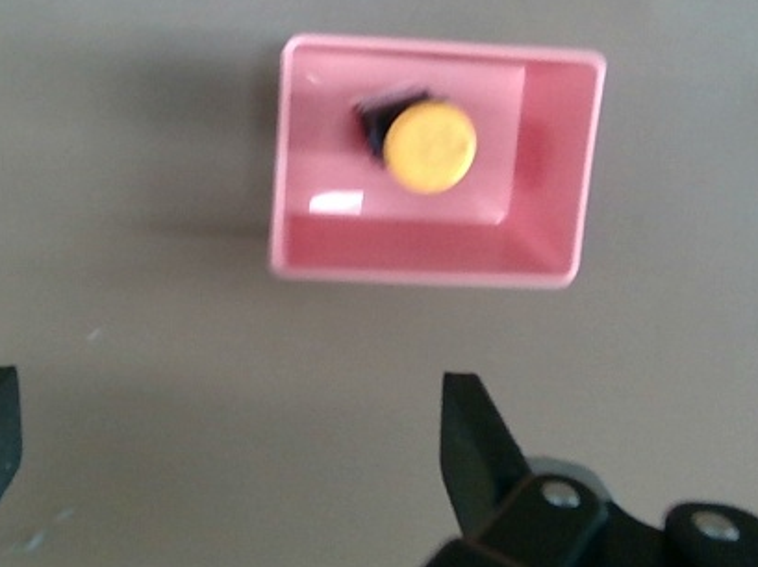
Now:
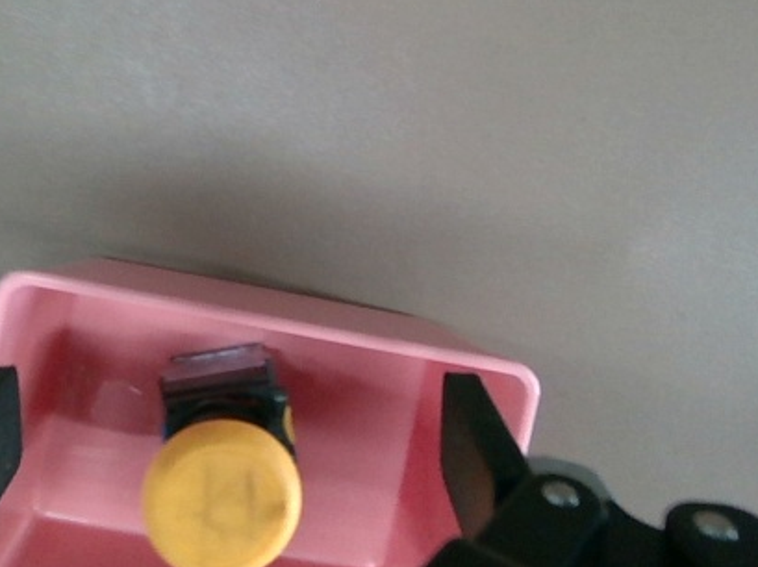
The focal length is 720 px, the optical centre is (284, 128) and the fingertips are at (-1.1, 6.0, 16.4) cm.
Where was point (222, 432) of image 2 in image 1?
[424, 107]
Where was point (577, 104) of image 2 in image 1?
out of view
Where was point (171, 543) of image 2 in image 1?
[407, 171]
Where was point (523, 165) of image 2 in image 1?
out of view
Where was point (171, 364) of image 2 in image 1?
[362, 105]
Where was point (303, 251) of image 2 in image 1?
[435, 21]
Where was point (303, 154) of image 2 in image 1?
out of view
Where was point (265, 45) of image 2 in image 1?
out of view
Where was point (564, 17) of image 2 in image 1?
out of view
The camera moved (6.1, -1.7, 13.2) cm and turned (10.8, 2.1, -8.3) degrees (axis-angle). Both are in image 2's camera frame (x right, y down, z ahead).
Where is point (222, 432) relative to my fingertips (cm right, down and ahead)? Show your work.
Match in image 1: (424, 107)
Lens distortion: small
Corrected for the turn = (424, 107) rotated by (-10.8, -2.1, 8.3) degrees = (390, 262)
Disparity in y = 262 - 432 = -170 px
Pixels from centre = 262 - 128 = 134 px
Depth = (focal length * move down - pixels from centre * move ahead) / disparity = (720 * (-1.7) - 134 * 13.2) / (-170) = (-1224 - 1768.8) / (-170) = -2992.8 / (-170) = 17.6 cm
Right of the camera = (x - centre x) * depth / focal length = (222 - 284) * 17.6 / 720 = -1.5 cm
Down from the camera = (y - centre y) * depth / focal length = (432 - 128) * 17.6 / 720 = 7.4 cm
From the fingertips = (right, down, depth) - fingertips = (-1.5, 7.4, 17.6) - (-1.1, 6.0, 16.4) = (-0.4, 1.4, 1.2) cm
Is that point where the fingertips would close? maybe
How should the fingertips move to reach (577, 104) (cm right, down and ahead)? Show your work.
Match in image 1: out of view, so can't triangulate
Estimated depth ~ 26.3 cm
Right of the camera = (x - centre x) * depth / focal length = (577 - 284) * 26.3 / 720 = 10.7 cm
Down from the camera = (y - centre y) * depth / focal length = (104 - 128) * 26.3 / 720 = -0.9 cm
From the fingertips = (right, down, depth) - fingertips = (10.7, -0.9, 26.3) - (-1.1, 6.0, 16.4) = (11.8, -6.9, 9.9) cm
Is that point where the fingertips would close? no
